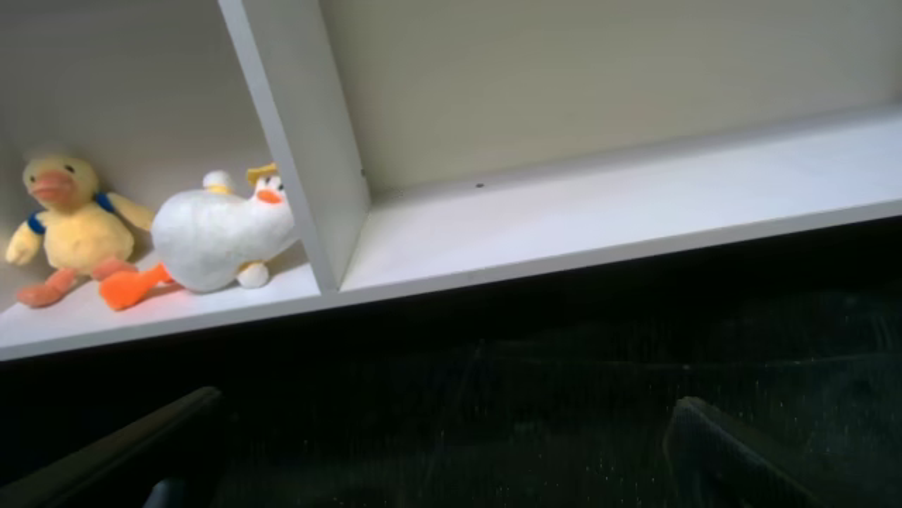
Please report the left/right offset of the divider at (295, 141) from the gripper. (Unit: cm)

Left 10.0 cm

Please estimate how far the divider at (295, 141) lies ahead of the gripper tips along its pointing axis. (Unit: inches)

8.4 in

